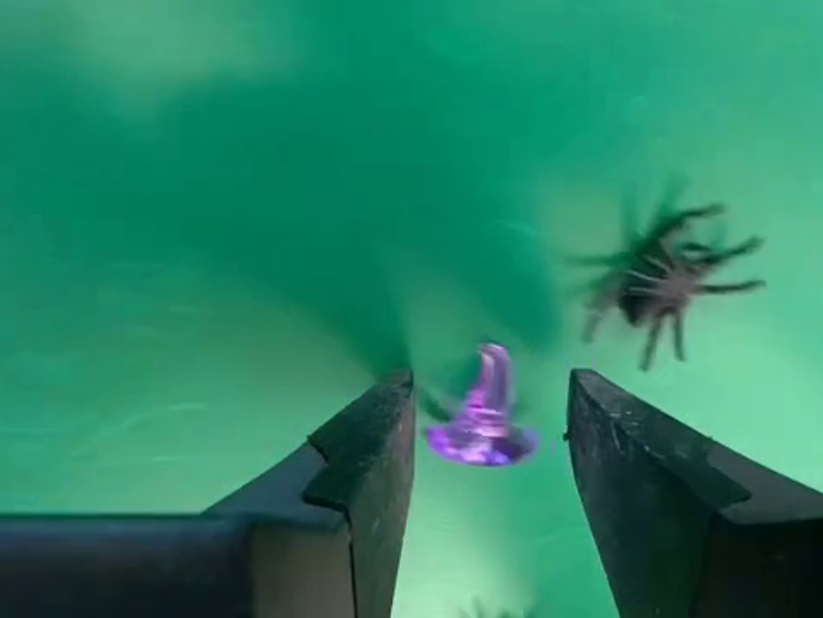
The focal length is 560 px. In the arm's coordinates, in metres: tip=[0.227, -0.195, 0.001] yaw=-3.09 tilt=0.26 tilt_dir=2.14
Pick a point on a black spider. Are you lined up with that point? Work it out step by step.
Black spider: pixel (659, 282)
Going straight down, the gripper lands at: (498, 375)
Error right in the picture ≈ 0.031 m
Error up in the picture ≈ 0.019 m
Picture right, in the arm's axes = (cos(yaw), sin(yaw)) = (cos(-3.09), sin(-3.09)) = (-0.999, -0.052)
Picture up, in the arm's axes = (-sin(yaw), cos(yaw)) = (0.052, -0.999)
Move = error right × picture right + error up × picture up = 0.031 × (-0.999, -0.052) + 0.019 × (0.052, -0.999) = (-0.030, -0.021) m
Target = tip + move = (0.227, -0.195) + (-0.030, -0.021) = (0.197, -0.216) m
Distance to move = √((-0.030)² + (-0.021)²) = 0.037 m
Lined up (within 0.02 m)? 0.037 ≥ 0.02, so no
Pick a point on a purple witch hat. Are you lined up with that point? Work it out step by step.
Purple witch hat: pixel (482, 412)
Going straight down, the gripper lands at: (498, 375)
Error right in the picture ≈ -0.003 m
Error up in the picture ≈ -0.009 m
Picture right, in the arm's axes = (cos(yaw), sin(yaw)) = (cos(-3.09), sin(-3.09)) = (-0.999, -0.052)
Picture up, in the arm's axes = (-sin(yaw), cos(yaw)) = (0.052, -0.999)
Move = error right × picture right + error up × picture up = -0.003 × (-0.999, -0.052) + (-0.009) × (0.052, -0.999) = (0.003, 0.009) m
Target = tip + move = (0.227, -0.195) + (0.003, 0.009) = (0.230, -0.186) m
Distance to move = √(0.003² + 0.009²) = 0.009 m
Lined up (within 0.02 m)? 0.009 < 0.02, so yes
